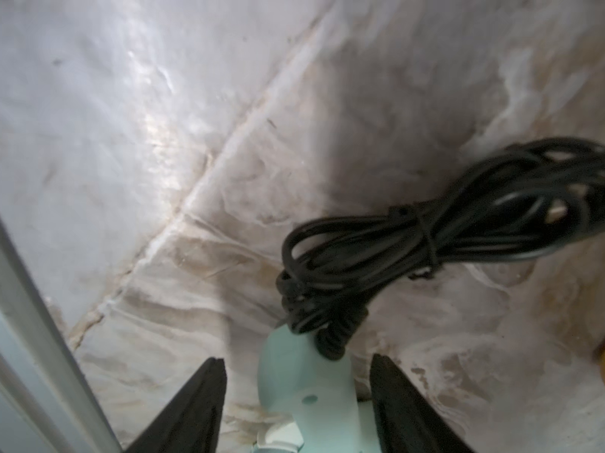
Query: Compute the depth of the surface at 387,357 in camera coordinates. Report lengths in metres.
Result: 0.091 m.
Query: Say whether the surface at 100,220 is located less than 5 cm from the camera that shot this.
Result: No.
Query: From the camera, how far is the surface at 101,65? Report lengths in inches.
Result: 2.3 in.
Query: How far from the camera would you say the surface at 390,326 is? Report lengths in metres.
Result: 0.117 m.
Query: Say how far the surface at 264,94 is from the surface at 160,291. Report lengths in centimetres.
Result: 7.2 cm.
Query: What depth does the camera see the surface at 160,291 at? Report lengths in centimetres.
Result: 9.1 cm.
